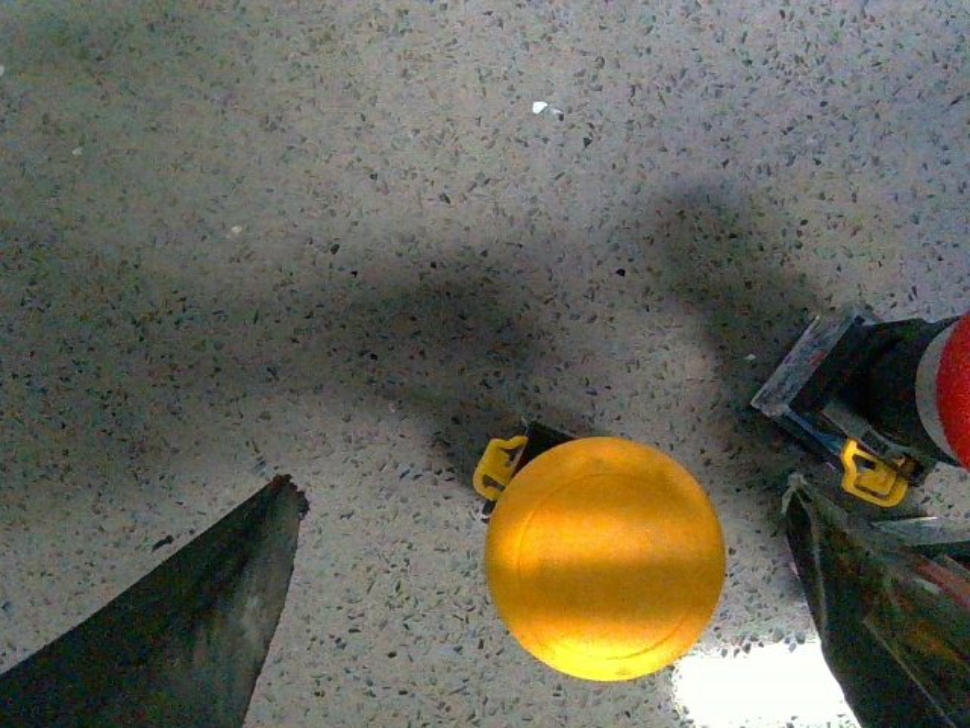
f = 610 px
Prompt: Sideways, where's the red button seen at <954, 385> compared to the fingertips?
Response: 0.065 metres to the right

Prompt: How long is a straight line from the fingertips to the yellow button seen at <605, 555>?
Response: 0.015 metres

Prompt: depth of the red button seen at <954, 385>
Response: 0.095 metres

